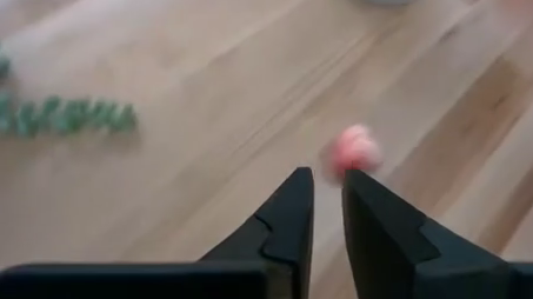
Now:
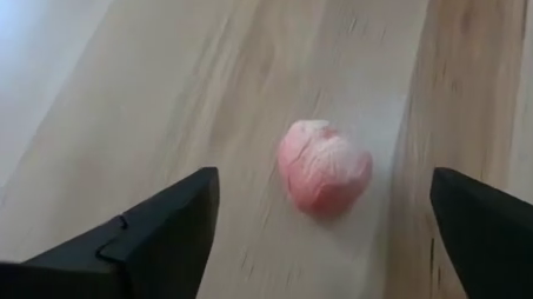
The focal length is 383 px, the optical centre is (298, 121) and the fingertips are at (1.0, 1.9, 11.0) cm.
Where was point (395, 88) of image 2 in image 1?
[410, 139]
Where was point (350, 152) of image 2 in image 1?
[376, 151]
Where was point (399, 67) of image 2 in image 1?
[418, 130]
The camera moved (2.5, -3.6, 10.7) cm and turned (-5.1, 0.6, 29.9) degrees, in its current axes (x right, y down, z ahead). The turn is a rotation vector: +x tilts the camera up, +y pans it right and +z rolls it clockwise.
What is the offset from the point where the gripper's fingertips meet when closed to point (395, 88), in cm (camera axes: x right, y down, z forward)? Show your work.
Match in image 1: (410, 139)
Lens distortion: small
Corrected for the turn = (410, 139) rotated by (5.1, -0.6, -29.9) degrees = (392, 49)
Shift in y = 49 - 88 = -39 px
Pixels from centre = 49 - 121 = -72 px
Depth = (focal length × move down - pixels from centre × move ahead) / shift = (383 × (-3.6) - (-72) × 10.7) / (-39) = (-1378.8 - (-770.4)) / (-39) = -608.4 / (-39) = 15.6 cm
Right of the camera = (x - centre x) × depth / focal length = (395 - 298) × 15.6 / 383 = 4.0 cm
Down from the camera = (y - centre y) × depth / focal length = (88 - 121) × 15.6 / 383 = -1.3 cm
From the fingertips = (right, down, depth) - fingertips = (4.0, -1.3, 15.6) - (1.0, 1.9, 11.0) = (3.0, -3.2, 4.6) cm
Between the fingers? no
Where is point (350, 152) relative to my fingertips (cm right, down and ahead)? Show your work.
Match in image 1: (376, 151)
Lens distortion: small
Corrected for the turn = (376, 151) rotated by (5.1, -0.6, -29.9) degrees = (368, 77)
Shift in y = 77 - 152 = -75 px
Pixels from centre = 77 - 121 = -44 px
Depth = (focal length × move down - pixels from centre × move ahead) / shift = (383 × (-3.6) - (-44) × 10.7) / (-75) = (-1378.8 - (-470.8)) / (-75) = -908 / (-75) = 12.1 cm
Right of the camera = (x - centre x) × depth / focal length = (350 - 298) × 12.1 / 383 = 1.6 cm
Down from the camera = (y - centre y) × depth / focal length = (152 - 121) × 12.1 / 383 = 1.0 cm
From the fingertips = (right, down, depth) - fingertips = (1.6, 1.0, 12.1) - (1.0, 1.9, 11.0) = (0.6, -0.9, 1.1) cm
Between the fingers? maybe
